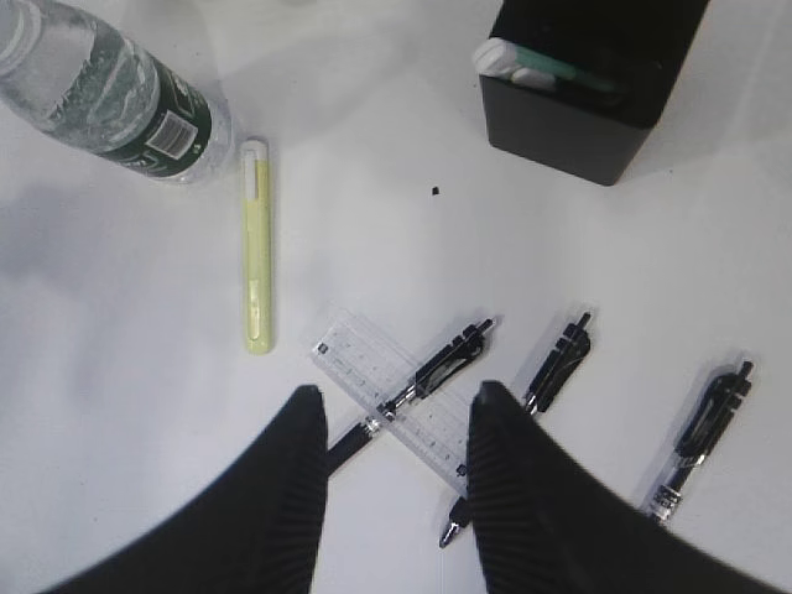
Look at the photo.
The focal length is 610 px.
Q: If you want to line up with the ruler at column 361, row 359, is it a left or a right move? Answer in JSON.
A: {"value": "left"}
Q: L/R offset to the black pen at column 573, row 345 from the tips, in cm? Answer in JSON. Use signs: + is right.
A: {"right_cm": 9.8}
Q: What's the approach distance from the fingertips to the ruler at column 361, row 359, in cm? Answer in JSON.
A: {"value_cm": 19.7}
